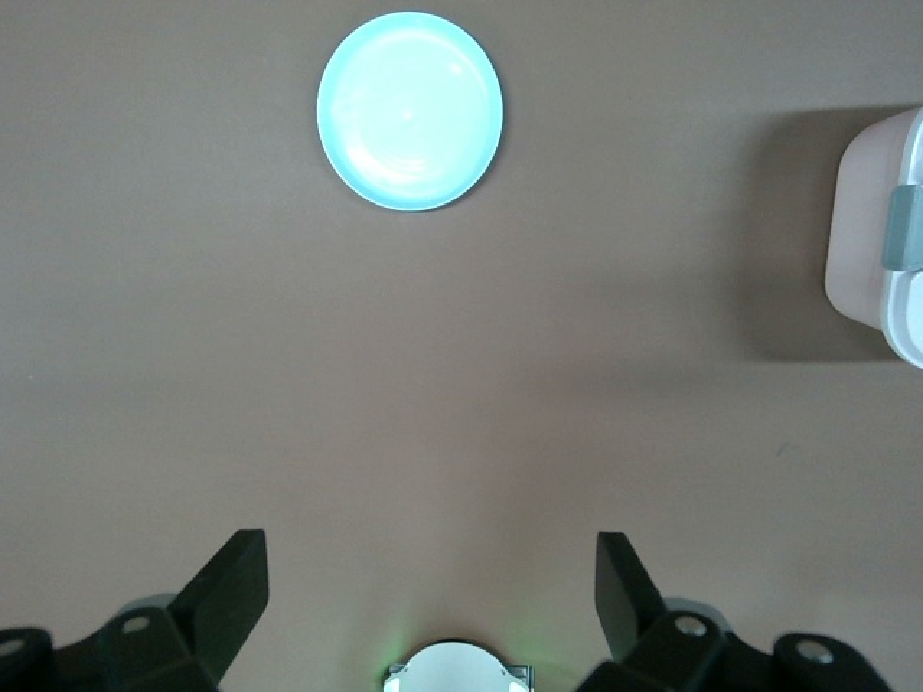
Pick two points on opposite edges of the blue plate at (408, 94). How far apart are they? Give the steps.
Real span: about 18.4 cm
Opposite edges: (318, 111), (502, 111)
Span in pixels = 502 - 318 = 184 px
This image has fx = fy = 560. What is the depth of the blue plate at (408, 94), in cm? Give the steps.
Depth = focal length * real span / span in pixels = 560 * 18.4 / 184 = 56.0 cm
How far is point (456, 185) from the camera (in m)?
0.571
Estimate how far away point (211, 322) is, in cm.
62.8
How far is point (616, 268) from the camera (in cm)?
59.3
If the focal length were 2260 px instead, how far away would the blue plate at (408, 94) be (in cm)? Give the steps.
Depth = focal length * real span / span in pixels = 2260 * 18.4 / 184 = 226.0 cm
